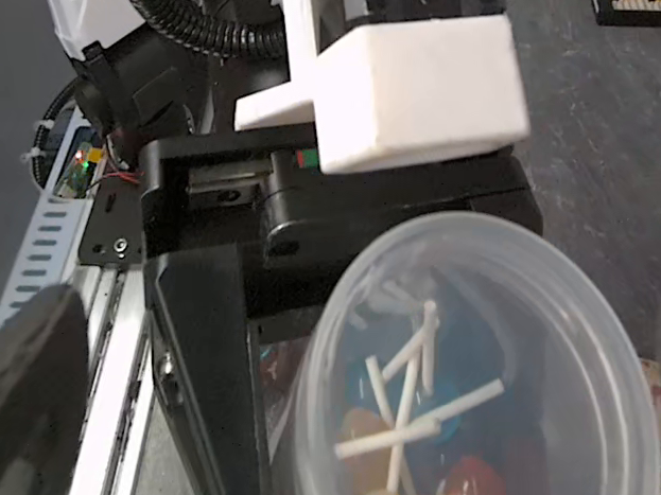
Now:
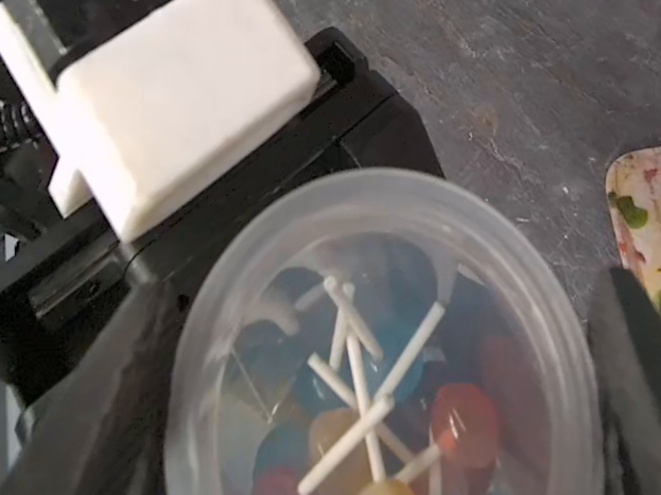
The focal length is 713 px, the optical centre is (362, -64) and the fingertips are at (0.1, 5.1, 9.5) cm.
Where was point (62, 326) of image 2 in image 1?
[193, 210]
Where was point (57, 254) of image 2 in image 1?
[224, 154]
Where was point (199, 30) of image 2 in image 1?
[457, 51]
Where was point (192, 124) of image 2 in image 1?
[430, 115]
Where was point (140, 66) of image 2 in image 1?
[410, 53]
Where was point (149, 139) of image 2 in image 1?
[398, 107]
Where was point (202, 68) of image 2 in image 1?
[448, 79]
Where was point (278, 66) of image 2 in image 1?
[504, 109]
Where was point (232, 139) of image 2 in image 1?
[448, 142]
